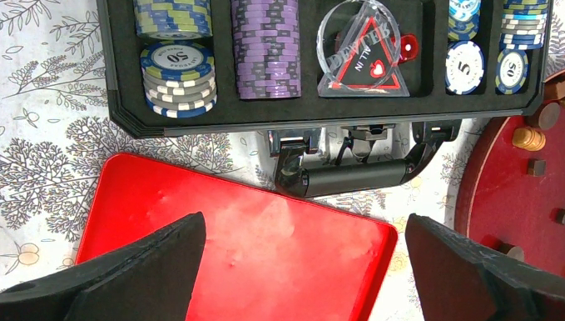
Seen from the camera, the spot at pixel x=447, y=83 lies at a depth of 0.266 metres.
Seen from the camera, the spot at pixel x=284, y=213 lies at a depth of 0.295 metres.
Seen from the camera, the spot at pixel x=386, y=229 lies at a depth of 0.326 metres.
